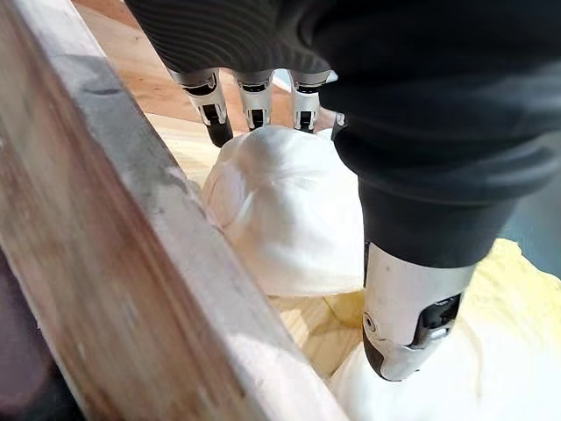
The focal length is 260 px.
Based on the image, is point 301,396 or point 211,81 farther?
point 211,81

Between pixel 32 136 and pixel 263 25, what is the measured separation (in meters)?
0.063

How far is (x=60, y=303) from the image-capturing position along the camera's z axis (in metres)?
0.071

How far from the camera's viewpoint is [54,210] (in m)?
0.065

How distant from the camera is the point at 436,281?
0.065 m

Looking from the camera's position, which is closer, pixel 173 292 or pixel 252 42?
pixel 173 292

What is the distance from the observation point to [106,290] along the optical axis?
0.062 meters

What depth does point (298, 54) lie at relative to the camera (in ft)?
0.278

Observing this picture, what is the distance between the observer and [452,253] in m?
0.063

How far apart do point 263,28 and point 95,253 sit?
7.0 cm

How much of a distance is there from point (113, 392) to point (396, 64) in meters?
0.098

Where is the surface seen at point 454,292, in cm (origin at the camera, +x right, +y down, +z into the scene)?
(4.2, 1.8, 6.6)

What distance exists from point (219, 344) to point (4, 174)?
0.076m

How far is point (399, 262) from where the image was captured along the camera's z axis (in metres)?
0.065

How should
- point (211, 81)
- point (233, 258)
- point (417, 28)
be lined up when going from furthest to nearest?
1. point (211, 81)
2. point (233, 258)
3. point (417, 28)

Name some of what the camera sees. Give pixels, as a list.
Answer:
- yellow-leaved napa cabbage [285, 210]

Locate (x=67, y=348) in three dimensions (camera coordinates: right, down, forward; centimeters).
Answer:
(-6.1, 3.6, 7.4)

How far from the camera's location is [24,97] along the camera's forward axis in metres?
0.062
